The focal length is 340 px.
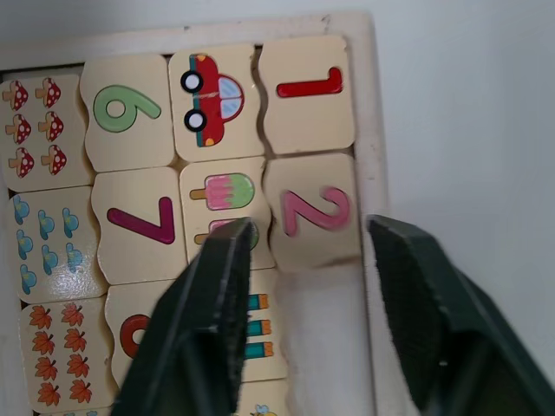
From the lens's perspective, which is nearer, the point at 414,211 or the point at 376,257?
the point at 376,257

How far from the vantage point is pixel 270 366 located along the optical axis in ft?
0.370

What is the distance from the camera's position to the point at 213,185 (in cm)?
10.9

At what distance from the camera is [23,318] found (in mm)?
111

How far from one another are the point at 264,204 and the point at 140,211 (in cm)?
4.0

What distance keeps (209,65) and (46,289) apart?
90mm

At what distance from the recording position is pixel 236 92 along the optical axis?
10.8cm

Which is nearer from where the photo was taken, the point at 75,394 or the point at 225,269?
the point at 225,269

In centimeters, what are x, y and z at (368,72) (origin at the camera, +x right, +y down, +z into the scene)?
(3.0, -4.5, 11.2)

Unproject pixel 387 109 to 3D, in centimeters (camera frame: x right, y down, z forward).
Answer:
(3.7, -3.3, 11.4)

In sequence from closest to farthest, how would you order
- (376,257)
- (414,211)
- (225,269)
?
(225,269)
(376,257)
(414,211)

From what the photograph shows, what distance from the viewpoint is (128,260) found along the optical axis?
0.360ft

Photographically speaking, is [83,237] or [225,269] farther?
[83,237]

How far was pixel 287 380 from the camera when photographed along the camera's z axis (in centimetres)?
11.4

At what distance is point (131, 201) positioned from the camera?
0.109 m

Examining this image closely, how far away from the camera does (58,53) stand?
0.365 feet

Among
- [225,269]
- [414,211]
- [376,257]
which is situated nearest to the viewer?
[225,269]

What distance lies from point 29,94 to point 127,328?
0.270 feet

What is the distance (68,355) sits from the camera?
0.111 m

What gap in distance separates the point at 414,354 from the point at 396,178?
61 mm

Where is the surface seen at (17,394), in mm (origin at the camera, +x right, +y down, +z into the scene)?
(-87, 63, 114)

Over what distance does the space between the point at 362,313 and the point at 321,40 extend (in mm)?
92
